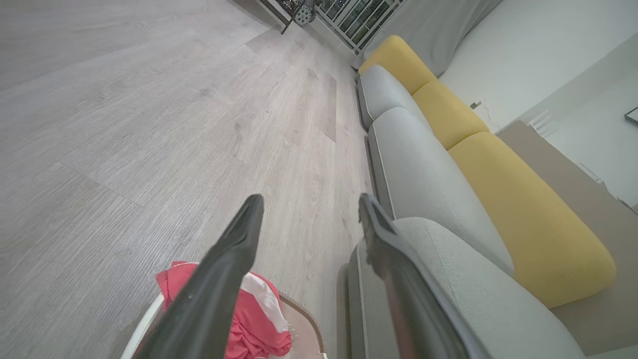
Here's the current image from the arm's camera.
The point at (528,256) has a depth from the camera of 43 in.
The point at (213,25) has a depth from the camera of 53 in.
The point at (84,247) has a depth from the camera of 17 in.
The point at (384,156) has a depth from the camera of 57 in.
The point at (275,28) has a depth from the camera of 82 in.
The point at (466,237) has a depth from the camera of 35 in.
